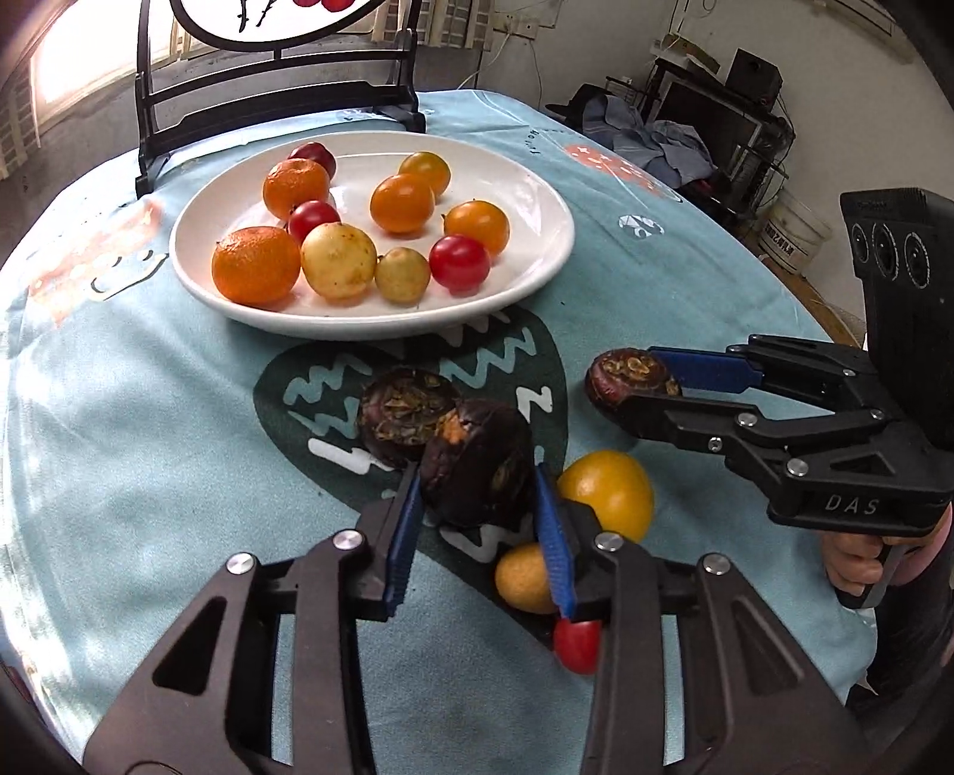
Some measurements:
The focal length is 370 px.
Compared with the dark wrinkled fruit at 478,458, is the white plate at 226,205 further right or left in the photo?
(A) right
(B) left
Answer:
(B) left
where is the dark wrinkled fruit at 478,458 relative to the teal cloth at 164,431 in camera left/right, up/down, forward/back terms?
(A) 137 mm right, 0 mm down and 10 mm back
(B) 137 mm left, 0 mm down and 10 mm back
Answer:
(A) 137 mm right, 0 mm down and 10 mm back
i need to know: does the red tomato at 458,259 go farther from the camera or closer to the camera when it's moved to the dark wrinkled fruit at 478,458?
(A) farther
(B) closer
Answer:
(B) closer
